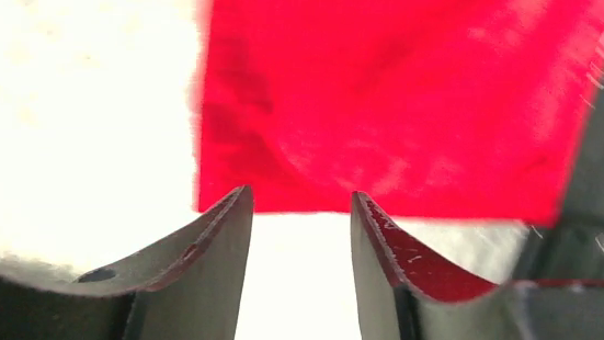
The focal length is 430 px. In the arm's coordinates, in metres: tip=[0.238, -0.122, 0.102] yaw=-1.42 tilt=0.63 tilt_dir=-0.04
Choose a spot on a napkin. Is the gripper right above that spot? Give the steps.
Napkin: at (386, 49)
Going straight down, the gripper lands at: (284, 136)
Gap right in the image ~ 0.056 m
Gap up in the image ~ 0.048 m
Image right, in the arm's axes = (cos(yaw), sin(yaw)) = (cos(-1.42), sin(-1.42)) = (0.150, -0.989)
Image up, in the arm's axes = (-sin(yaw), cos(yaw)) = (0.989, 0.150)
Move = gap right * image right + gap up * image up = 0.056 * (0.150, -0.989) + 0.048 * (0.989, 0.150) = (0.056, -0.048) m
New position = tip + move = (0.238, -0.122) + (0.056, -0.048) = (0.294, -0.170) m
Length of the move = sqrt(0.056**2 + (-0.048)**2) = 0.074 m
Lined up (within 0.02 m)? 0.074 >= 0.02, so no
